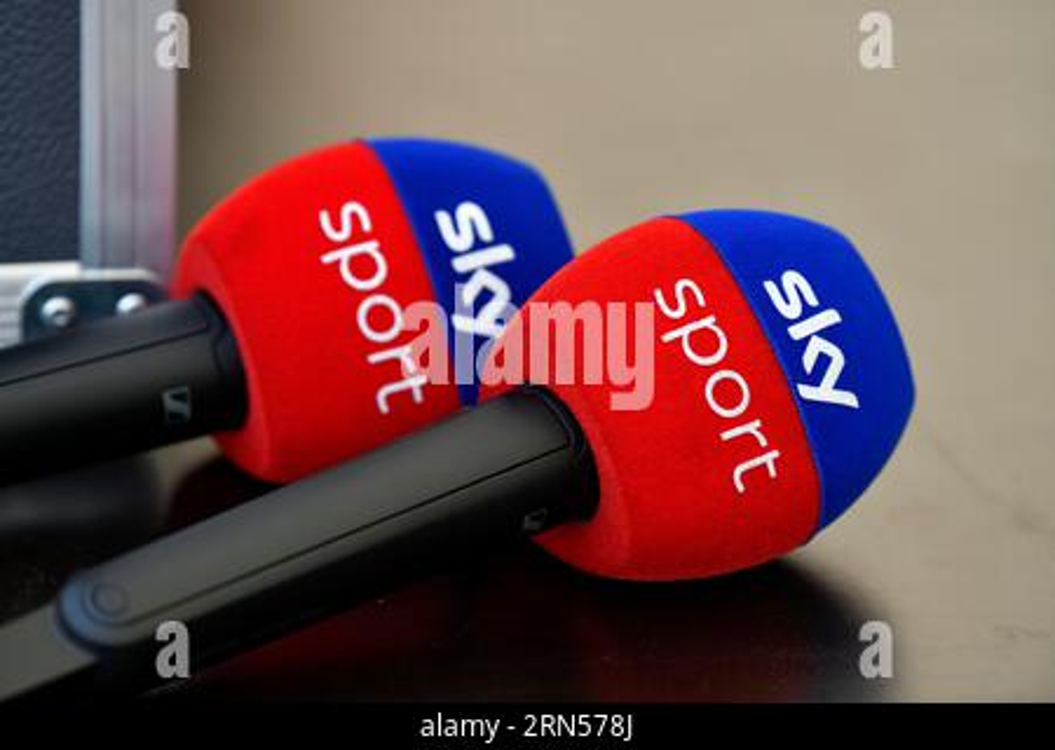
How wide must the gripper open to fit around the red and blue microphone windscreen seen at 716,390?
4.0 inches
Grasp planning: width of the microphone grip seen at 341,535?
1.4 inches
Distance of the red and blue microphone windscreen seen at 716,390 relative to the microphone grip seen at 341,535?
4.5 inches
